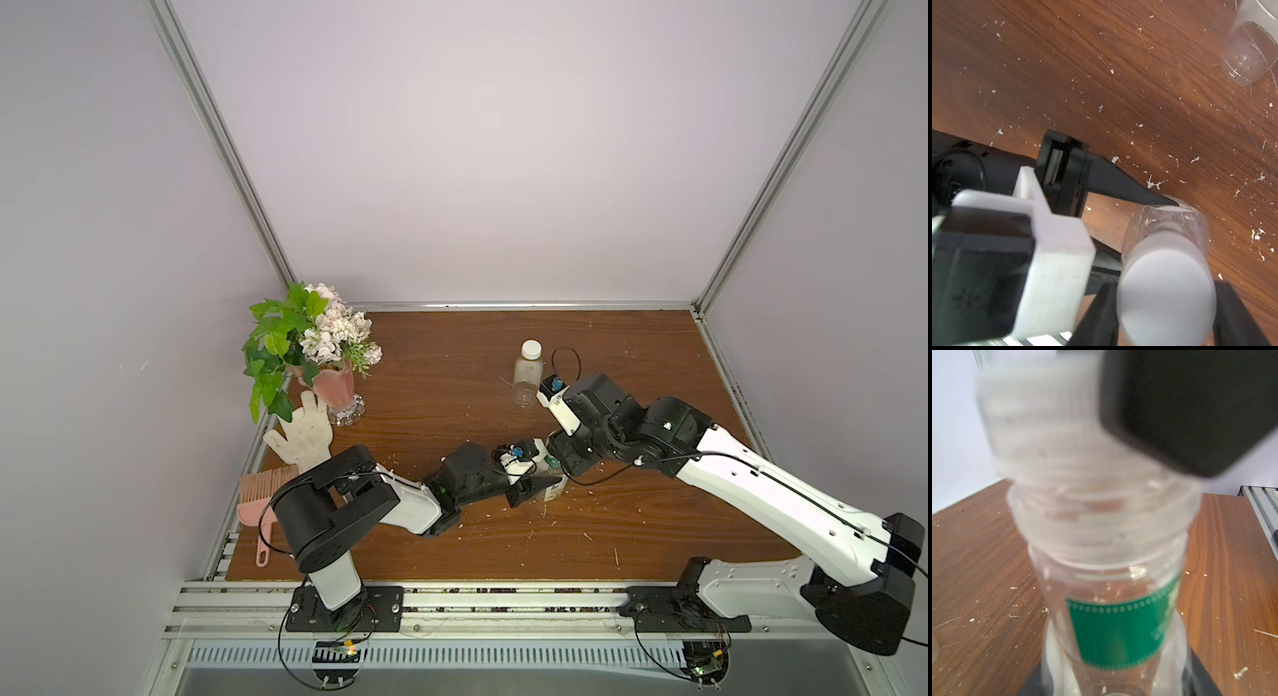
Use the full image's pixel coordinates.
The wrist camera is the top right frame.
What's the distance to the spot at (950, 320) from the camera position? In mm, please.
76 millimetres, roughly.

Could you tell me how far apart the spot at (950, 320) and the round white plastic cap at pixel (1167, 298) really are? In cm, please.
About 6.4 centimetres.

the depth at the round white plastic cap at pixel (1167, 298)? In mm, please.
The depth is 80 millimetres.

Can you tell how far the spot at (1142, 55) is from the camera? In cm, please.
Roughly 31.1 centimetres from the viewpoint.

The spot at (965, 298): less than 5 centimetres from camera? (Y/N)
N

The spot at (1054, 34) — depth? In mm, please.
About 340 millimetres.

